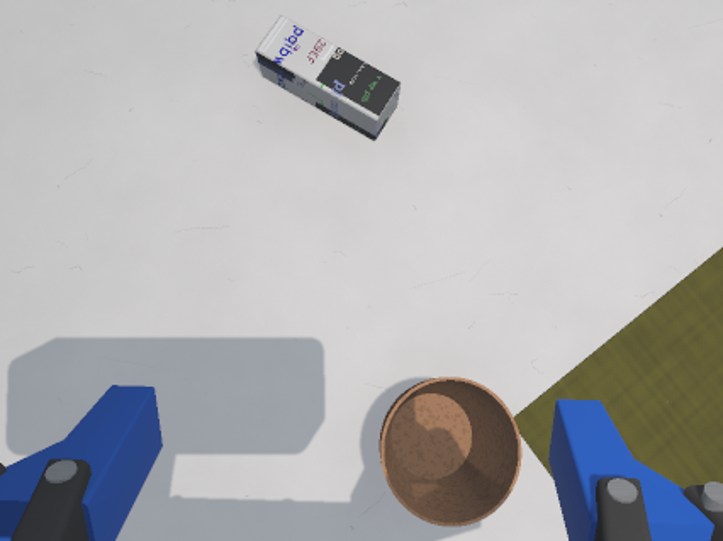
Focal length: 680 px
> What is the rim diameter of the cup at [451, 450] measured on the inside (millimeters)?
60
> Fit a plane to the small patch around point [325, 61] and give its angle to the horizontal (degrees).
0
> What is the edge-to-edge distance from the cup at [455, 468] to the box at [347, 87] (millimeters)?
148
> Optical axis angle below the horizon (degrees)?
81
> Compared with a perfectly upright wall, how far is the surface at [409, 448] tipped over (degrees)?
90
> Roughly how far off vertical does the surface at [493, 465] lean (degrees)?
5
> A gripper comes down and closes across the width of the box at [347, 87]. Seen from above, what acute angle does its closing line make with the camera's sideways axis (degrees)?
63
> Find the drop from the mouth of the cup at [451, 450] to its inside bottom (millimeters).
80
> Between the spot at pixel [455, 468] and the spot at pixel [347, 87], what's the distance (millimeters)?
224
